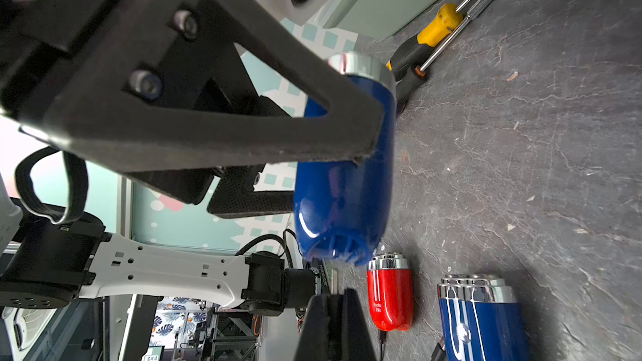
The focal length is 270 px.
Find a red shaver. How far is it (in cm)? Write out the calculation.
Pixel: (388, 275)
Opposite edges: (368, 294), (411, 290)
Span in the image = √((411 - 368)² + (294 - 290)²) = 43 px
Physical span ≈ 4.6 cm
Distance = focal length × physical span / span in the image = 270 × 4.6 / 43 = 28.9 cm
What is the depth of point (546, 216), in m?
0.179
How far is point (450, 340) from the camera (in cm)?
19.4
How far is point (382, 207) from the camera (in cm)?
9.0
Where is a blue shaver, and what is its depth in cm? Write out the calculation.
Pixel: (484, 334)
Opposite edges: (445, 343), (524, 331)
Span in the image = √((524 - 445)² + (343 - 331)²) = 80 px
Physical span ≈ 5.1 cm
Distance = focal length × physical span / span in the image = 270 × 5.1 / 80 = 17.2 cm
